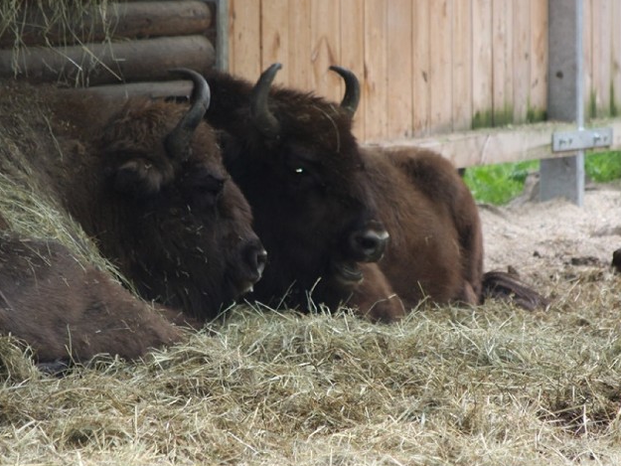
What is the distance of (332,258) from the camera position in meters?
14.6

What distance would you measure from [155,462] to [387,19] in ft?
37.4

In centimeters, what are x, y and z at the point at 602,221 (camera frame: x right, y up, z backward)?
(236, 10, -2192)

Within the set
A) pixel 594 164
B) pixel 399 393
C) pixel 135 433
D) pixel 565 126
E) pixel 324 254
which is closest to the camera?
pixel 135 433

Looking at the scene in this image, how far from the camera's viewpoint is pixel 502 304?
1582 cm

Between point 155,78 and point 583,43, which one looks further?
point 583,43

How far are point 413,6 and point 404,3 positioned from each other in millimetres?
187

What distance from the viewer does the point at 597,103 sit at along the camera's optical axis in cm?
2394

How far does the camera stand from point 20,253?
11.1m

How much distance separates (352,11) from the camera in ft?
61.5

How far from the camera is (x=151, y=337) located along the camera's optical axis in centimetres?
1147

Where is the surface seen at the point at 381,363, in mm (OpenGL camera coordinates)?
(290, -534, -11148)

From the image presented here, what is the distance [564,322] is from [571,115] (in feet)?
28.5

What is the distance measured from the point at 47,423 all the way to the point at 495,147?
12348mm

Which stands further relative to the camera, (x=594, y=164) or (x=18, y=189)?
(x=594, y=164)

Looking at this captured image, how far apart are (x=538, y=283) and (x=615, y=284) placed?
3.37ft

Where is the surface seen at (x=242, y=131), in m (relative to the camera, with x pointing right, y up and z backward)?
(-0.37, 0.55, -14.78)

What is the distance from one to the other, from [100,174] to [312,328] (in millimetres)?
1763

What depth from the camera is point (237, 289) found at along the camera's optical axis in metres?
13.6

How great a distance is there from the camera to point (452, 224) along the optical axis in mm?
17654

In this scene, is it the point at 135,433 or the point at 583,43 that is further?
the point at 583,43

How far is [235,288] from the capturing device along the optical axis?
13623 millimetres

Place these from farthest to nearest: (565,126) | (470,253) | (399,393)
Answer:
(565,126) → (470,253) → (399,393)
